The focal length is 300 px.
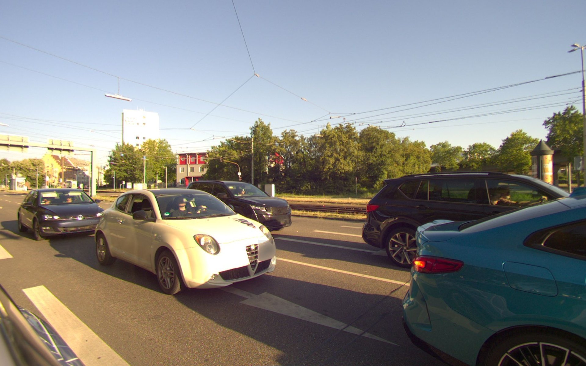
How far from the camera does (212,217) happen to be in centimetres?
469

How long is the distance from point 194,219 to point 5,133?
130 feet

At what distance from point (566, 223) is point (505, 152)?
287 feet

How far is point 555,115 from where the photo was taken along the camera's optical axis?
59.2m

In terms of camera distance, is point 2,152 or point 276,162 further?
point 276,162

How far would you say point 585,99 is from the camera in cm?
2837

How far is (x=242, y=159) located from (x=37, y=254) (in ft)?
194

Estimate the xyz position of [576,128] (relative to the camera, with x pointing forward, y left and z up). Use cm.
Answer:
(5592, -5292, 949)

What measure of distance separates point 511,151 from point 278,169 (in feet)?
184

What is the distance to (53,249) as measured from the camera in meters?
7.48

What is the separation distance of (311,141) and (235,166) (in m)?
17.3

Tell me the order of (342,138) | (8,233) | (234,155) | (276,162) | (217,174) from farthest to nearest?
1. (217,174)
2. (234,155)
3. (276,162)
4. (342,138)
5. (8,233)

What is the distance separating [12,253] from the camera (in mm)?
6890

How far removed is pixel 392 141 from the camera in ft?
163

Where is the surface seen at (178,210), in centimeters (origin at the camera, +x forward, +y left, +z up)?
(593, 214, -55)

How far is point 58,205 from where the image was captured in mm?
9144

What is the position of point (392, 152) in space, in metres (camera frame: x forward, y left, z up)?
(47.51, -16.30, 4.50)

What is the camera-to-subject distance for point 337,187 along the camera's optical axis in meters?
48.3

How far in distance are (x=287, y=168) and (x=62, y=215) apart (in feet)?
159

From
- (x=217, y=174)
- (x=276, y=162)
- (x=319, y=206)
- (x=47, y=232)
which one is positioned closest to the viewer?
(x=47, y=232)

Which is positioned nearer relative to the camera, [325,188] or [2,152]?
[2,152]

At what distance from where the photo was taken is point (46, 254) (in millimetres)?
6843
